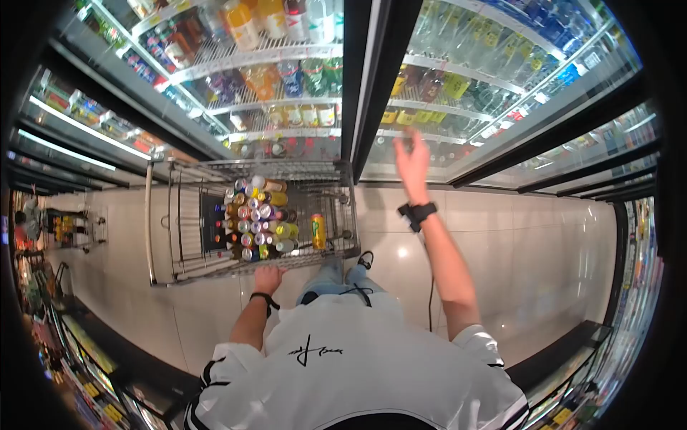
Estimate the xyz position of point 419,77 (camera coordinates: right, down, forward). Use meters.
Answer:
(0.314, -0.491, 0.683)

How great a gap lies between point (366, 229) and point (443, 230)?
1.132 metres

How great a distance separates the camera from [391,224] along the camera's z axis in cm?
148.0

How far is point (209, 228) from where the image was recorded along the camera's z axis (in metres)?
0.844

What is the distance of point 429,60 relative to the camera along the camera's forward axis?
1.588 ft

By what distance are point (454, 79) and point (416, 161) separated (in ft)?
1.764

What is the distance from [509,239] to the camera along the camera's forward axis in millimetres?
1450

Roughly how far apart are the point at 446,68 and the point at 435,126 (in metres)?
0.491

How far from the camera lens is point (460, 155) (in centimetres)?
109.1

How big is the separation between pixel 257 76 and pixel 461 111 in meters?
0.791

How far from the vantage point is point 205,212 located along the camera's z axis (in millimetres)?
861

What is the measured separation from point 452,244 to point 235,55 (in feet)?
2.440

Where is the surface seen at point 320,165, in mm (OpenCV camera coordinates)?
(-120, -307, 1576)

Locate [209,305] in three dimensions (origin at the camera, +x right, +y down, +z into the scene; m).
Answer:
(-1.032, 0.786, 1.434)

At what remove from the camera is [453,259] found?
14.44 inches

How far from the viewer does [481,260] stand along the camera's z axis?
1470mm

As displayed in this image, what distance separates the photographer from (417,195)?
1.384 ft

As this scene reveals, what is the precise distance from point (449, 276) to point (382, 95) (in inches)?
15.31
